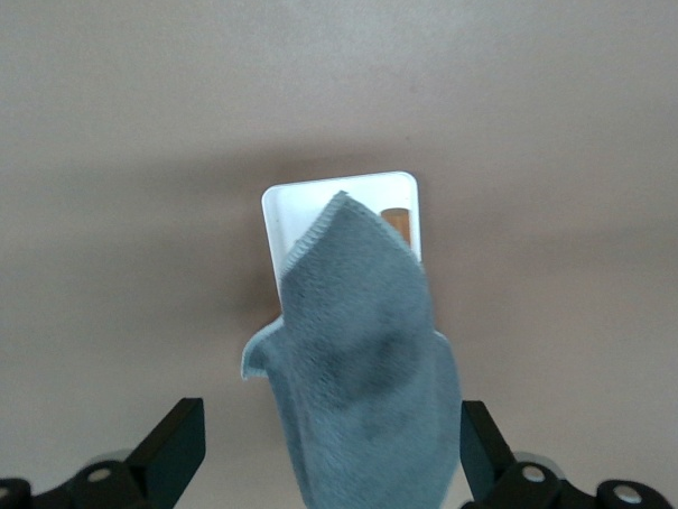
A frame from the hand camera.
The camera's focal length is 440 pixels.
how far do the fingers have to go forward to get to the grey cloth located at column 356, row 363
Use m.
around 0.033 meters
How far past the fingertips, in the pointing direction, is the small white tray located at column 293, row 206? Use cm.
around 13.7 centimeters
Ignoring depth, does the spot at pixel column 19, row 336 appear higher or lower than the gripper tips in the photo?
higher
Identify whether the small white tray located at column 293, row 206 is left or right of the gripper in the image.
left
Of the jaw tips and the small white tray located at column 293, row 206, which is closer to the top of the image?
the small white tray located at column 293, row 206
